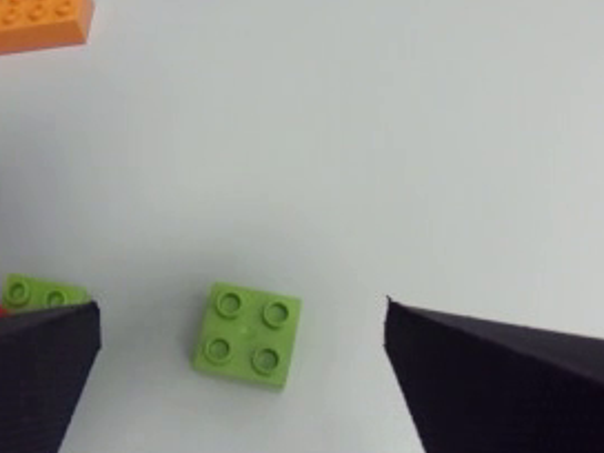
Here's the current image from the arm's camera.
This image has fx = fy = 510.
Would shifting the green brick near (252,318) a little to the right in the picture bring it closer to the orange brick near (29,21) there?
no

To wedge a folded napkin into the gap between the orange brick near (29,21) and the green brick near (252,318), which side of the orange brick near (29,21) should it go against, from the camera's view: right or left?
right

